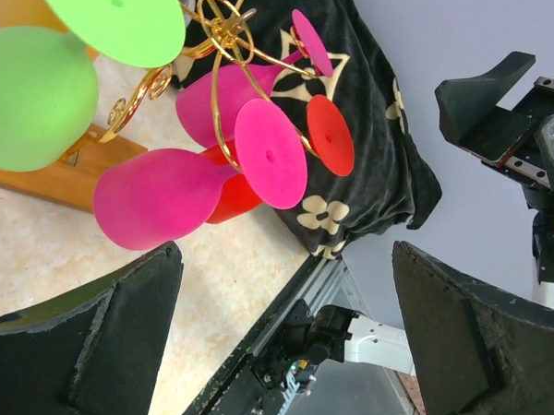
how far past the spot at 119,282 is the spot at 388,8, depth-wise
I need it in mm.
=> around 528 millimeters
